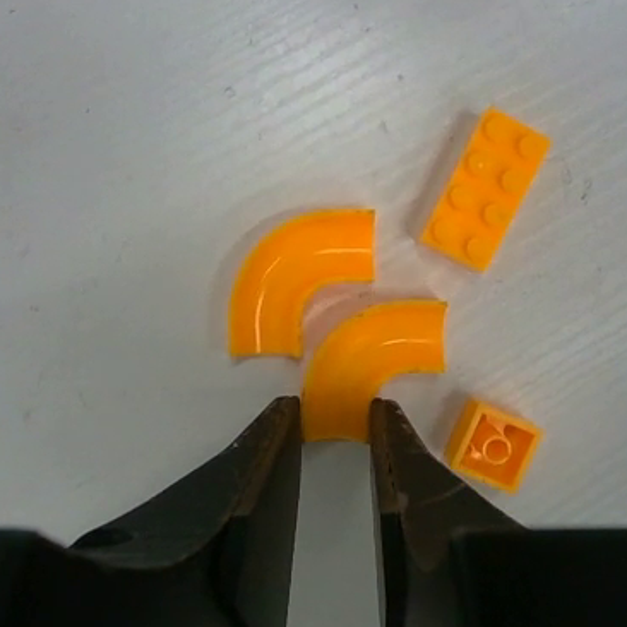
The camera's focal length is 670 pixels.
Roughly how long would you say the orange brick seen at (489,185) is? (Unit: mm) Leave out the unit. -> 33
How far is it from the orange curved lego seen at (321,247) over to the orange brick seen at (489,185)? (Unit: mm) Leave out the unit. -> 39
How wide is the orange brick seen at (489,185) where the fingers would close on it? (Unit: mm) Leave out the unit. -> 16
